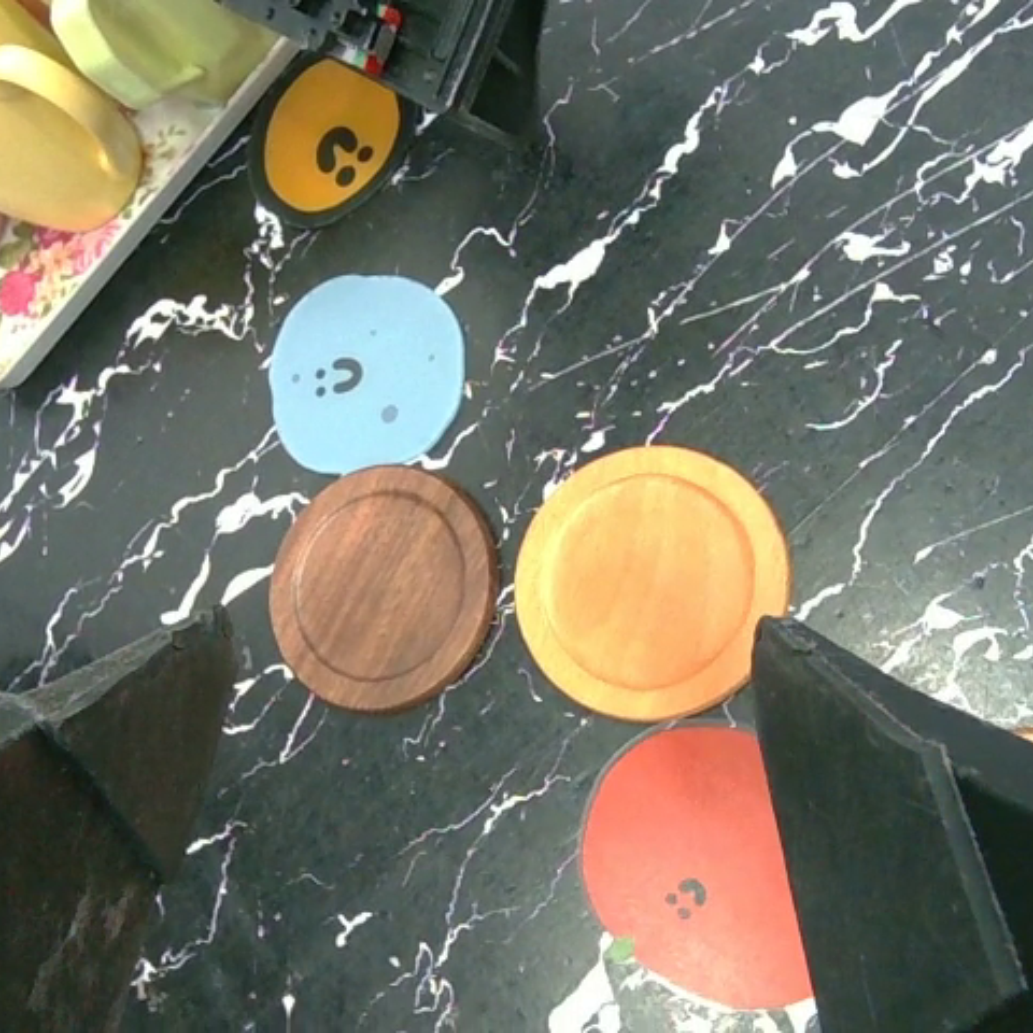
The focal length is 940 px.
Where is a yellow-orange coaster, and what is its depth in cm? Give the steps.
Position in the image: (655, 564)
Endpoints: (582, 705), (716, 461)
Apparent size = √((716 - 582)² + (705 - 461)²) = 278 px
Actual size ≈ 8.9 cm
Depth = focal length · actual size / apparent size = 940 · 8.9 / 278 = 30.1 cm
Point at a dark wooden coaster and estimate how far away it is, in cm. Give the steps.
Position in the image: (388, 564)
Endpoints: (317, 691), (453, 487)
Apparent size = √((453 - 317)² + (691 - 487)²) = 245 px
Actual size ≈ 8.7 cm
Depth = focal length · actual size / apparent size = 940 · 8.7 / 245 = 33.4 cm
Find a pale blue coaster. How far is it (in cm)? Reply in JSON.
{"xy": [369, 334], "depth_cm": 36.7}
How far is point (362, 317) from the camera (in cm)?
37.0
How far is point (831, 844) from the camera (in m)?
0.111
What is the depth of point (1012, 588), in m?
0.270
